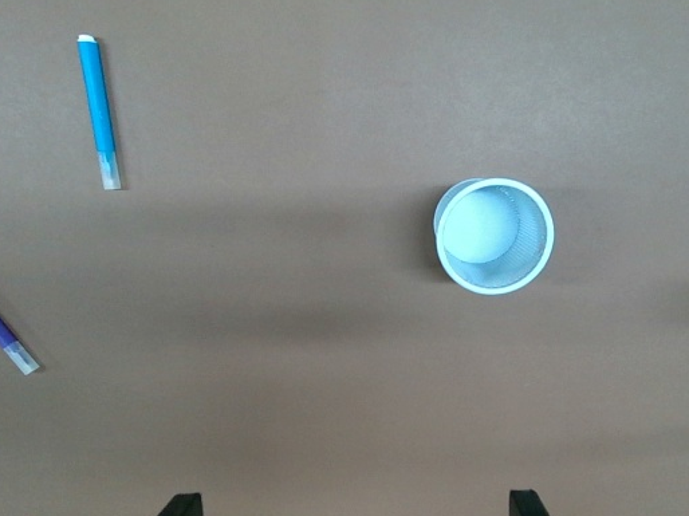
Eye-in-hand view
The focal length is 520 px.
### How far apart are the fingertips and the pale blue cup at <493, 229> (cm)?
36.6cm

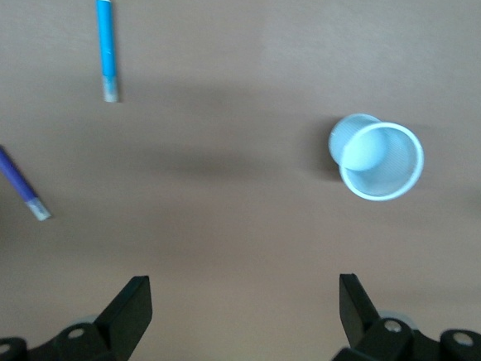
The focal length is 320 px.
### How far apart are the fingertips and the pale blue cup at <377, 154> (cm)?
33.2cm

